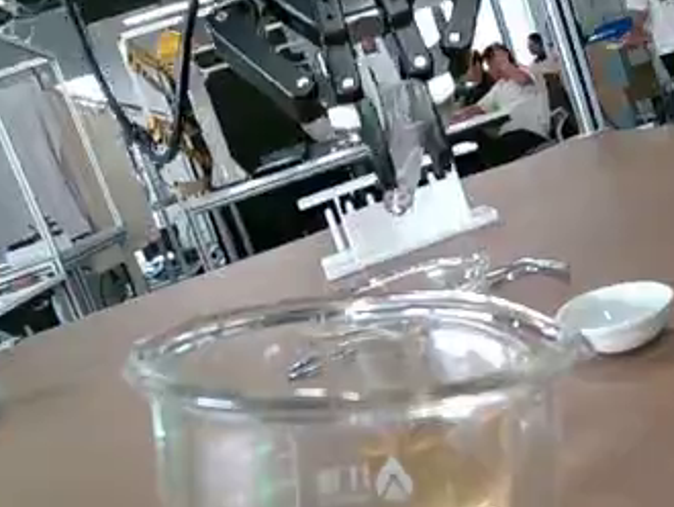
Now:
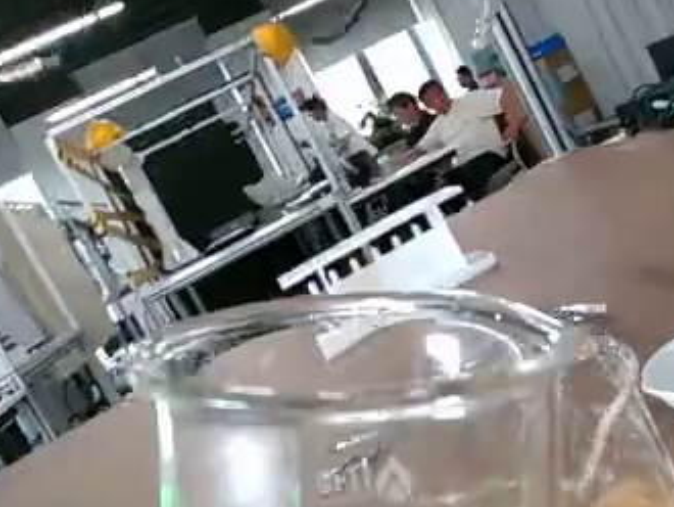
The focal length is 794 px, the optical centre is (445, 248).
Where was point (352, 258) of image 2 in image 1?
[368, 193]
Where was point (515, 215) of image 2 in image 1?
[530, 181]
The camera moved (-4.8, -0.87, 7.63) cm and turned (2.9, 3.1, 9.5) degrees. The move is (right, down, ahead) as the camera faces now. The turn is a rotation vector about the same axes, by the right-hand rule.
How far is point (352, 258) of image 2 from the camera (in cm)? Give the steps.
Match in image 1: (368, 193)
Lens distortion: small
Without the rotation = (368, 193) rotated by (-2.9, -3.1, -9.5) degrees = (320, 250)
Shift in x = 320 - 352 = -32 px
Pixels from centre = 320 - 445 = -125 px
Depth = (focal length * move right - pixels from centre * move ahead) / shift = (794 * (-4.8) - (-125) * 7.63) / (-32) = (-3811.2 - (-953.75)) / (-32) = -2857.45 / (-32) = 89.3 cm
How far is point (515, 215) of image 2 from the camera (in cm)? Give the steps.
Match in image 1: (530, 181)
Lens distortion: small
Without the rotation = (530, 181) rotated by (-2.9, -3.1, -9.5) degrees = (478, 212)
Shift in x = 478 - 515 = -37 px
Pixels from centre = 478 - 445 = 33 px
Depth = (focal length * move right - pixels from centre * move ahead) / shift = (794 * (-4.8) - 33 * 7.63) / (-37) = (-3811.2 - 251.79) / (-37) = -4062.99 / (-37) = 109.8 cm
